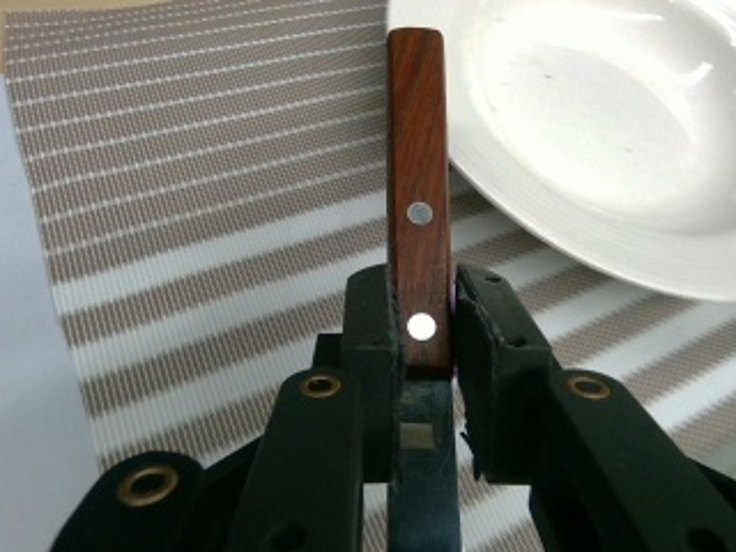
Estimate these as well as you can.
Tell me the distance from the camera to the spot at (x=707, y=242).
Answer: 7 inches.
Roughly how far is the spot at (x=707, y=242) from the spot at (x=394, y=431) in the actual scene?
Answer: 6 inches.
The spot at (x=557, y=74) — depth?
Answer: 9 inches.
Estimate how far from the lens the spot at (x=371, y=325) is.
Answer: 3 inches.
